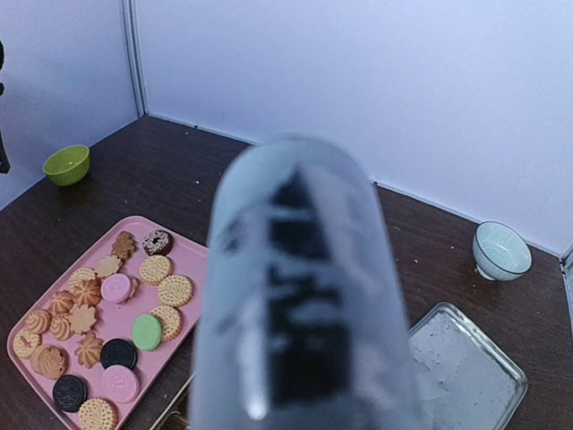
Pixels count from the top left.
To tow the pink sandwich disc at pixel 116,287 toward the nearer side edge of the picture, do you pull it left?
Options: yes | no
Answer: yes
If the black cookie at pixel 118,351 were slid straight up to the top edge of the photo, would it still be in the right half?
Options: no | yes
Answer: no
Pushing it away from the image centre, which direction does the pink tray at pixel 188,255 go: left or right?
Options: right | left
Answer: left
